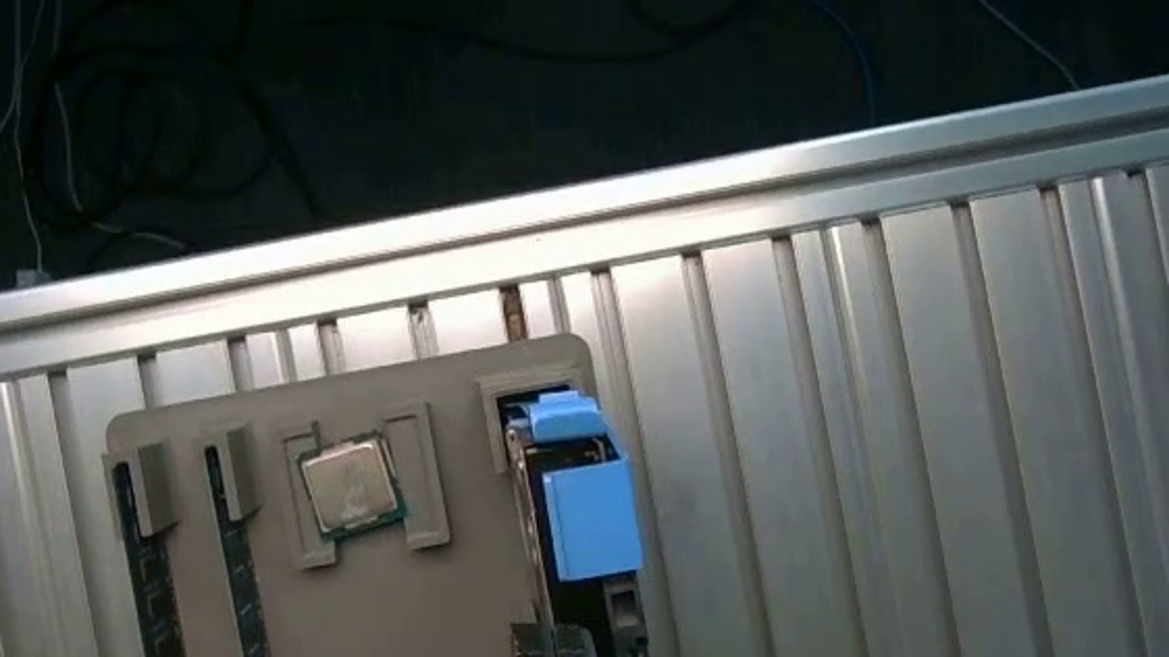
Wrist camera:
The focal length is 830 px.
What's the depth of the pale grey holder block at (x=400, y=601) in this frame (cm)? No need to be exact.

34 centimetres

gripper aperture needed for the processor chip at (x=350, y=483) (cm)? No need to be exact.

3 centimetres

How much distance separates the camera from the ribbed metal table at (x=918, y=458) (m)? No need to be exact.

0.35 metres

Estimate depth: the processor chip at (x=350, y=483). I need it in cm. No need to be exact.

33 centimetres

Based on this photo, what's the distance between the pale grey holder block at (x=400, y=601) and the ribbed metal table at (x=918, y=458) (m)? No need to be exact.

0.23 metres

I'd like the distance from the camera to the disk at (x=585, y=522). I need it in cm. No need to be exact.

19 centimetres

